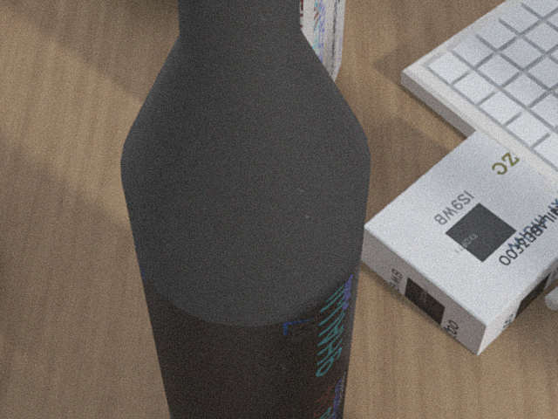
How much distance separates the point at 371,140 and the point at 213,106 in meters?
0.298

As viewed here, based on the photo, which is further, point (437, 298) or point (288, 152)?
point (437, 298)

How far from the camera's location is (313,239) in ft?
0.976

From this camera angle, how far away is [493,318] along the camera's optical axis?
1.524 feet

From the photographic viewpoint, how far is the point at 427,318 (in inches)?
19.60

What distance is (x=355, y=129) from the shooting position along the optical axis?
12.11 inches

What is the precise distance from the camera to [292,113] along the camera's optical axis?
0.276m

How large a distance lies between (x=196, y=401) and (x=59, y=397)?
117mm

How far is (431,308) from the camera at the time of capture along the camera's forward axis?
491mm

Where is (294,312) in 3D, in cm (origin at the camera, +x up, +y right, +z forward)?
(-3.2, 0.5, 32.4)

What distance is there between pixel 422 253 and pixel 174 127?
227 mm

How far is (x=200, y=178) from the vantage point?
284mm

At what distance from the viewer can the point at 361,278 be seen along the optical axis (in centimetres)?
51.1

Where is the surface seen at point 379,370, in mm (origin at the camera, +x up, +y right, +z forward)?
(-74, 46, 482)

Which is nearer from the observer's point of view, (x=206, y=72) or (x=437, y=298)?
(x=206, y=72)

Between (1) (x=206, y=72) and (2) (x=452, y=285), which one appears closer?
(1) (x=206, y=72)

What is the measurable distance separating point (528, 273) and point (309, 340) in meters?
0.170

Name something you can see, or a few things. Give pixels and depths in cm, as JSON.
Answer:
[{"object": "box", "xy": [469, 240], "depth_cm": 48.8}]
